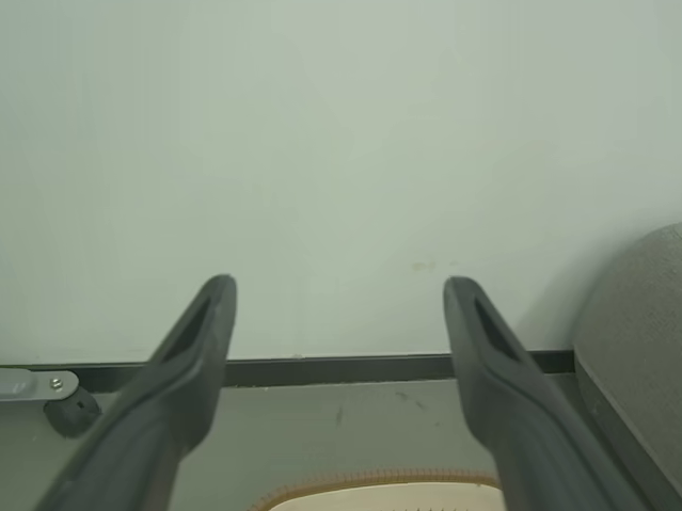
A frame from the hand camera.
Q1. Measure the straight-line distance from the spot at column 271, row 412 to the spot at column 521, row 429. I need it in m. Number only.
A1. 0.67

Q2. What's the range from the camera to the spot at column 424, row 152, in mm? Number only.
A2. 596

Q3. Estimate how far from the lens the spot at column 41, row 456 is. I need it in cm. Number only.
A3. 60

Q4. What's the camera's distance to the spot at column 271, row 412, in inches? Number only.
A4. 28

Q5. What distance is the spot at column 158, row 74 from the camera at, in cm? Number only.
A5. 50

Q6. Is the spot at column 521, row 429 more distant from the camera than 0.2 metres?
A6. nope

